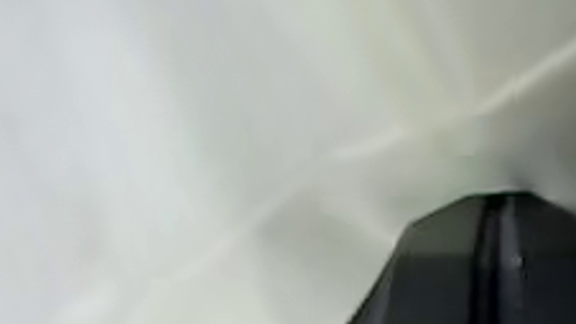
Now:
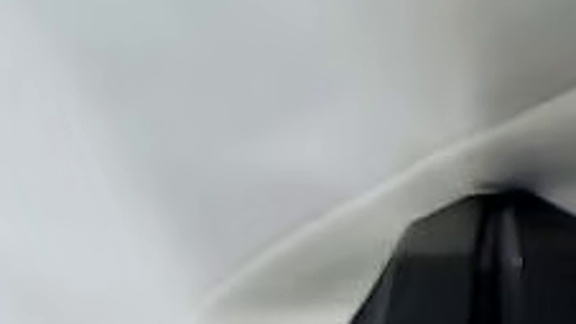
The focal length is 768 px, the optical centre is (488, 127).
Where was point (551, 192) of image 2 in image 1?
moved
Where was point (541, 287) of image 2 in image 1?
on the gripper
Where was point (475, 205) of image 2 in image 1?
on the gripper
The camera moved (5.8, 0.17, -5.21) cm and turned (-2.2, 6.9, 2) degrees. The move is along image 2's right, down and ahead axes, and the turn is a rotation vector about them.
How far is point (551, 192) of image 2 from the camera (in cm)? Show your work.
Same point in image 1: it moved, so can't triangulate
Estimated depth: about 8.8 cm
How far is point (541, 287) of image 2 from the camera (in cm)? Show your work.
Same point in image 1: it moves with the camera, so can't triangulate
Estimated depth: about 7.0 cm
